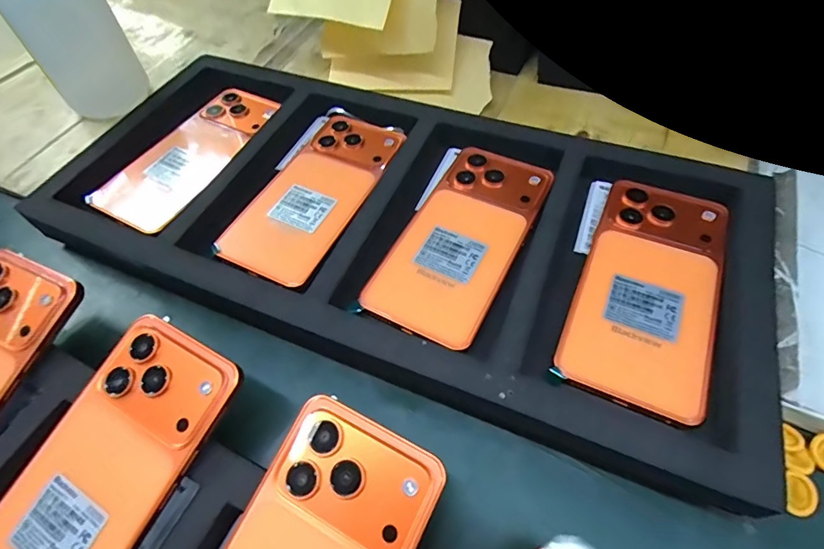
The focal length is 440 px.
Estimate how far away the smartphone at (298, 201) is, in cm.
32.8
